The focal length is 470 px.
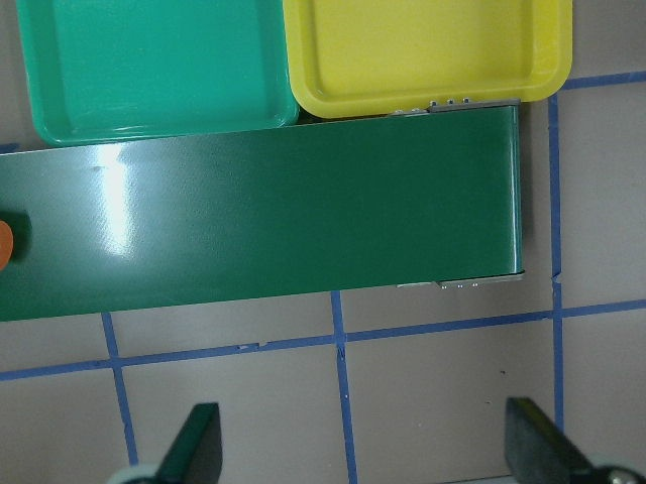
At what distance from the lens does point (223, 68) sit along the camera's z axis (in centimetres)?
46.0

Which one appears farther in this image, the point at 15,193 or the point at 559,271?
the point at 559,271

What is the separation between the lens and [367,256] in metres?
0.424

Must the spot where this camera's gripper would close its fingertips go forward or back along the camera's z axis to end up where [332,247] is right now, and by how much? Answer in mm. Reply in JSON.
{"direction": "forward", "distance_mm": 262}

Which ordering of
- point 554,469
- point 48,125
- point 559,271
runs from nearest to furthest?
point 554,469
point 48,125
point 559,271

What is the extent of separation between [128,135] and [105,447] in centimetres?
35.0

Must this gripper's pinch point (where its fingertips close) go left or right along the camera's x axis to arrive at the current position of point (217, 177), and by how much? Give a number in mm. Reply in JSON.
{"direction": "left", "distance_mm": 106}

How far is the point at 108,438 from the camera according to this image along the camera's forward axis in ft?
1.739

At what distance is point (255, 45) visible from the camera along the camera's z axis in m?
0.457

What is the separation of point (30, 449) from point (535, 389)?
1.893 feet

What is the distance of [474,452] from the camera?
54.2 centimetres

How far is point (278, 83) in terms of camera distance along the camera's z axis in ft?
1.511

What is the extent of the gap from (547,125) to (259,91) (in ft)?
0.960

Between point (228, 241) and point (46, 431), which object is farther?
point (46, 431)

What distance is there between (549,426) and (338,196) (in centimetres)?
30.9

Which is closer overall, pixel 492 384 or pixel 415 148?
pixel 415 148

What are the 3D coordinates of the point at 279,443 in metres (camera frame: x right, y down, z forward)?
(-0.052, 0.229, 0.535)

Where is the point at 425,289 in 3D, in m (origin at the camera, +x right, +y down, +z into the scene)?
(0.108, 0.051, 0.505)

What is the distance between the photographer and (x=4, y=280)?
16.49 inches

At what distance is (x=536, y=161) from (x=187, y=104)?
1.177 feet

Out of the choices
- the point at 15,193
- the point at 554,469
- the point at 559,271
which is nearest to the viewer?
the point at 554,469

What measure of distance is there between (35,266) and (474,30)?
0.468m

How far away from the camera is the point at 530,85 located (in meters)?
0.447

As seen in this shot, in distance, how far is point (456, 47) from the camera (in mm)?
463

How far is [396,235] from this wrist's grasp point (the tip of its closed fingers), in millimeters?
274

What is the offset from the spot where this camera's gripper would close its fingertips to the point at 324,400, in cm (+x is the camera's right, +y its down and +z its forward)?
(-1.2, 12.0, 36.6)

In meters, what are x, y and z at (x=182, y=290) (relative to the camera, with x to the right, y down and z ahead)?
(-0.129, 0.044, 0.426)
